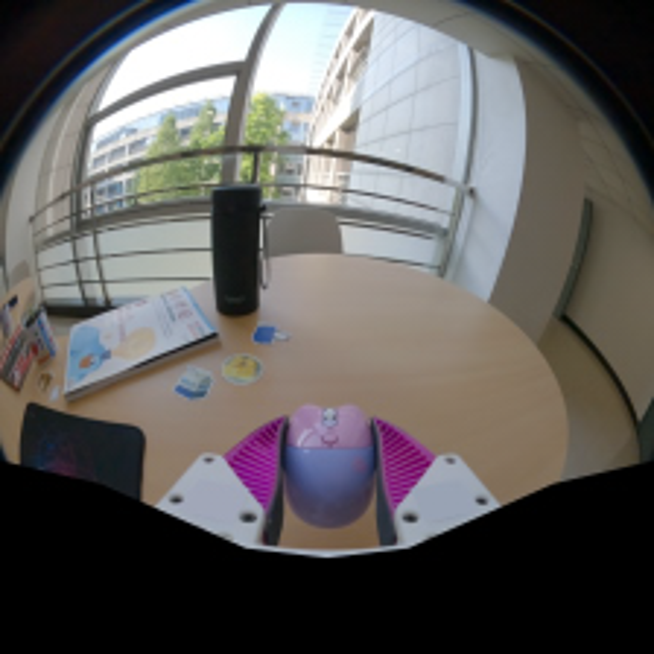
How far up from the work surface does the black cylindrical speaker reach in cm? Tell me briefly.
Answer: I'd say 20.5 centimetres.
